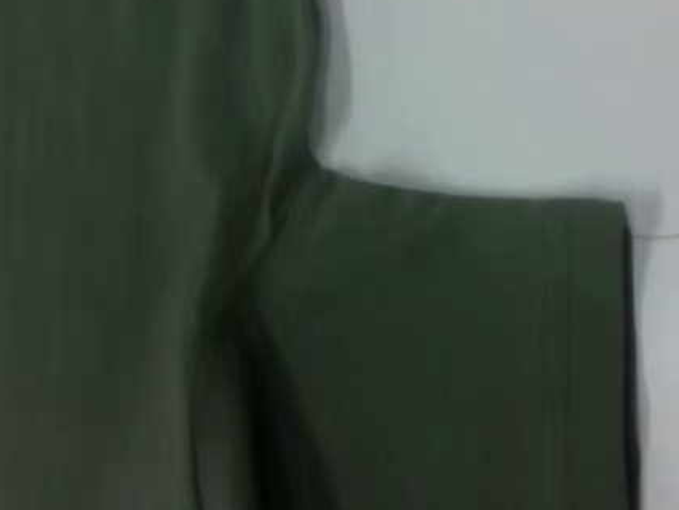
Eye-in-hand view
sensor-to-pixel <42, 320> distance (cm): 32.1
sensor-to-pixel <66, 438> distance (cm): 30.4
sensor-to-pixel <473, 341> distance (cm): 24.7
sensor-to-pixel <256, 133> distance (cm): 29.2
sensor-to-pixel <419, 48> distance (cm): 27.9
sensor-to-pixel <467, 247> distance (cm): 25.4
